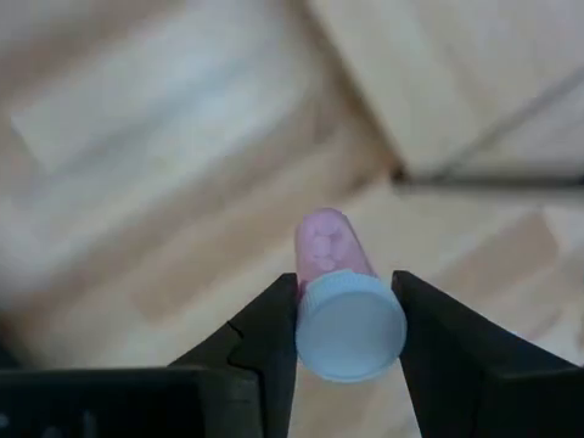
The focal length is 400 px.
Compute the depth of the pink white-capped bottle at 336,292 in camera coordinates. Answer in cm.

Close to 8.4 centimeters.

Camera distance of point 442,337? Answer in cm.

7.0 centimeters from the camera.

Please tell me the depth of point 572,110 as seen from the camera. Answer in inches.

Its depth is about 12.1 inches.

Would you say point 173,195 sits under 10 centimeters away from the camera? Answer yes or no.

No

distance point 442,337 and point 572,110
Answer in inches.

Approximately 13.0 inches.

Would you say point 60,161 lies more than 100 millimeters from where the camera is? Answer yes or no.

Yes

